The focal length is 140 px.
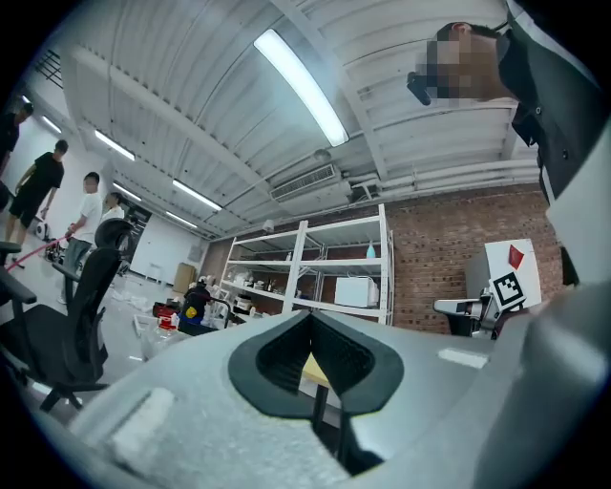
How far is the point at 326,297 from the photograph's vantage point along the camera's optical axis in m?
1.92

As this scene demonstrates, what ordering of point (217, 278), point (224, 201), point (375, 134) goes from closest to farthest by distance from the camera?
point (375, 134) → point (224, 201) → point (217, 278)

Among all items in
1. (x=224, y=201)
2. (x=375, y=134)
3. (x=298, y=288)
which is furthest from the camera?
(x=224, y=201)

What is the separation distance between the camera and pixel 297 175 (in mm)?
2275

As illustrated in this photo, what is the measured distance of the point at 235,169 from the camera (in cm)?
204.1

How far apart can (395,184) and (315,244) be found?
136.8 centimetres

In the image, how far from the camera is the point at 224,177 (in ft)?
8.17

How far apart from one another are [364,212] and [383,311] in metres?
1.61

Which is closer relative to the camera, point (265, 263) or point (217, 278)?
point (265, 263)

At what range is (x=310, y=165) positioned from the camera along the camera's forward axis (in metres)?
2.05

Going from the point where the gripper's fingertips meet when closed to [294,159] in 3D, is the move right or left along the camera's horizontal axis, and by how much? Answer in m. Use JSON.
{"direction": "left", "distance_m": 0.201}

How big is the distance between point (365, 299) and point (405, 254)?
939 millimetres

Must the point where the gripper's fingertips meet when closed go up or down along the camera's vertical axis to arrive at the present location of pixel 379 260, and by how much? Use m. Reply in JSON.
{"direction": "down", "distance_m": 0.103}

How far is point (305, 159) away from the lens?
1.97 metres

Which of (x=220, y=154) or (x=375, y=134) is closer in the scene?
(x=375, y=134)

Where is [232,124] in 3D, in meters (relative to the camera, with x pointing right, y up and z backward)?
(-1.002, 1.565, -1.486)

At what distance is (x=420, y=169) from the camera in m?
1.63

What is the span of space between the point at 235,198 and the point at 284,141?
6.346 ft

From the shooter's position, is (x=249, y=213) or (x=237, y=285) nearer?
(x=237, y=285)

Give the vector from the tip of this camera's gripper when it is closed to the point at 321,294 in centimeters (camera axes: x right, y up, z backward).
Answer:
(18.6, -70.1, -186.1)

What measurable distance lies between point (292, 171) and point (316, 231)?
1185 millimetres

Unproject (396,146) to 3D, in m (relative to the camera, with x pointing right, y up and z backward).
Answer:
(1.119, 1.196, -1.452)

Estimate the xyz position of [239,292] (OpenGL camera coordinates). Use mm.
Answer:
(-1605, -1203, -3102)

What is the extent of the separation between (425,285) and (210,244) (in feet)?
22.39

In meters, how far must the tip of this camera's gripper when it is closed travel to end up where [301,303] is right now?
1.44

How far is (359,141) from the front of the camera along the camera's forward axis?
155.0 centimetres

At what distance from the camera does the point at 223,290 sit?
11.113ft
